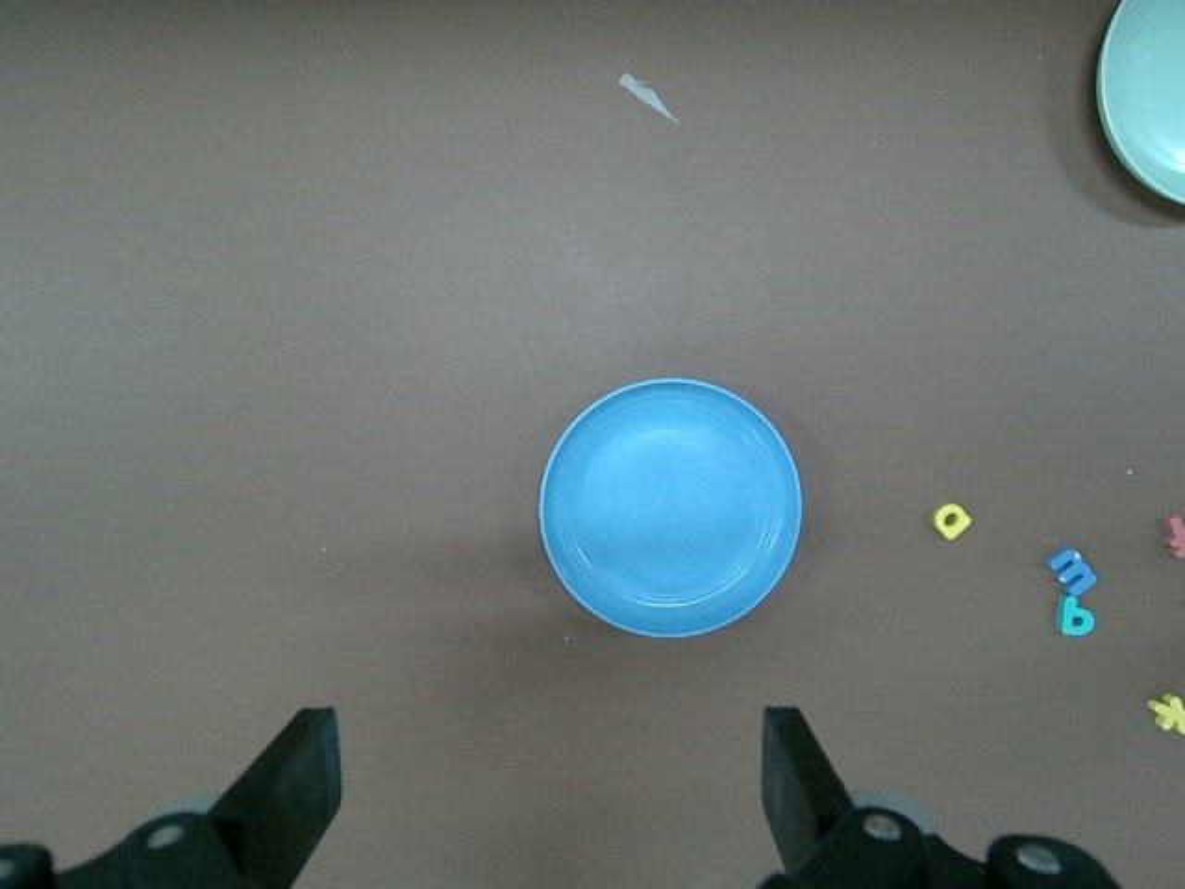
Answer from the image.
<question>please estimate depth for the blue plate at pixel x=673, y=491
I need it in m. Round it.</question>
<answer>About 0.56 meters from the camera.</answer>
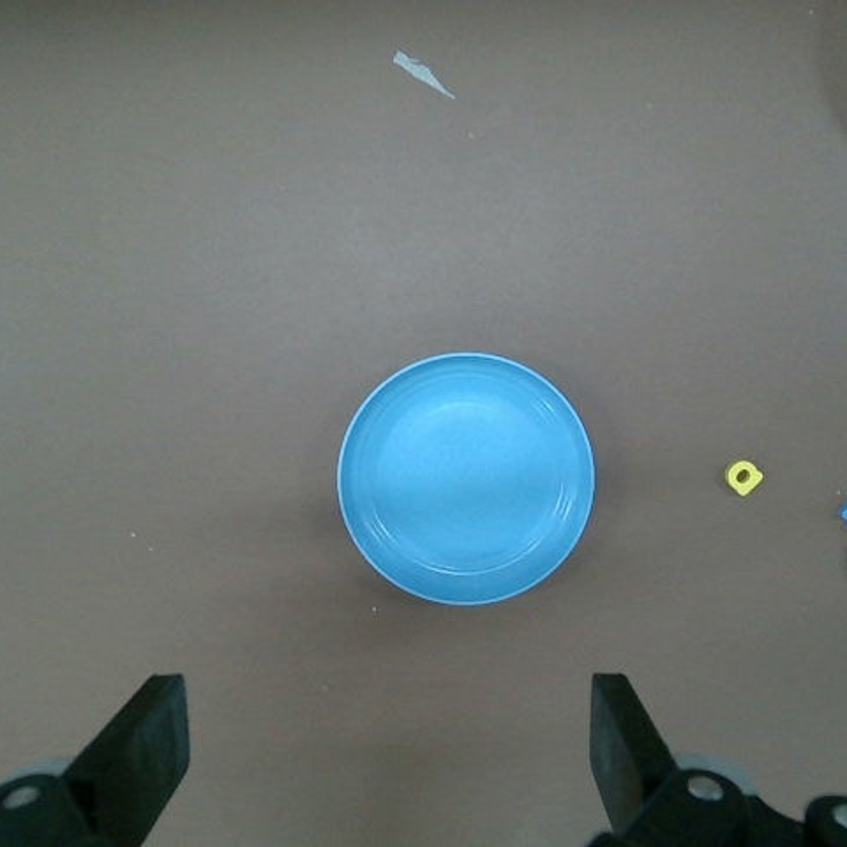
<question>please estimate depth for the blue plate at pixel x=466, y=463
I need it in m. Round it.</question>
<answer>About 0.54 meters from the camera.</answer>
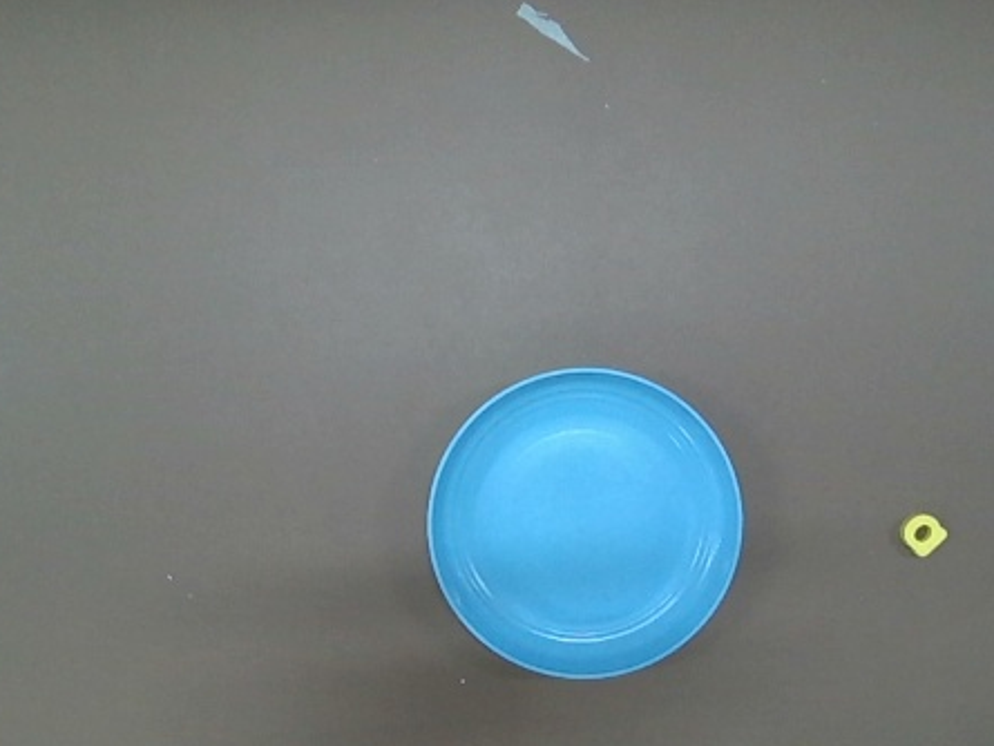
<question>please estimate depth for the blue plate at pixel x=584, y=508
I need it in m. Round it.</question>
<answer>About 0.56 meters from the camera.</answer>
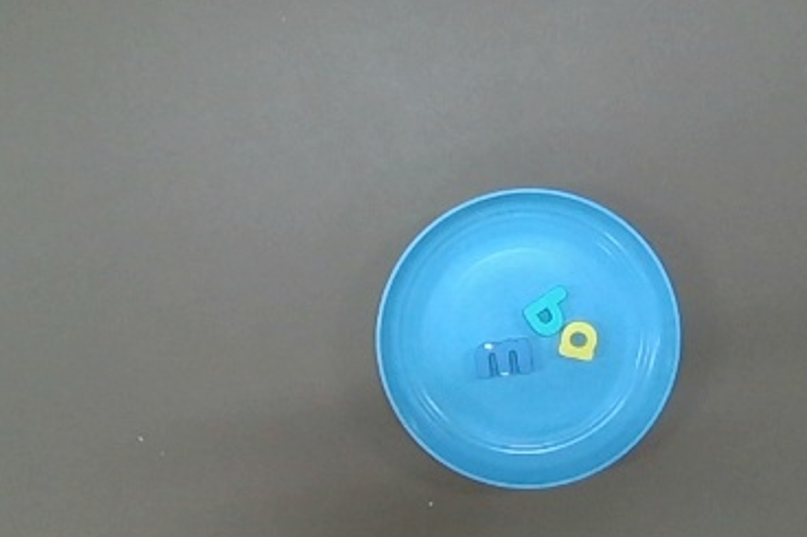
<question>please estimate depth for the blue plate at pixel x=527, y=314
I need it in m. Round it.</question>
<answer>About 0.56 meters from the camera.</answer>
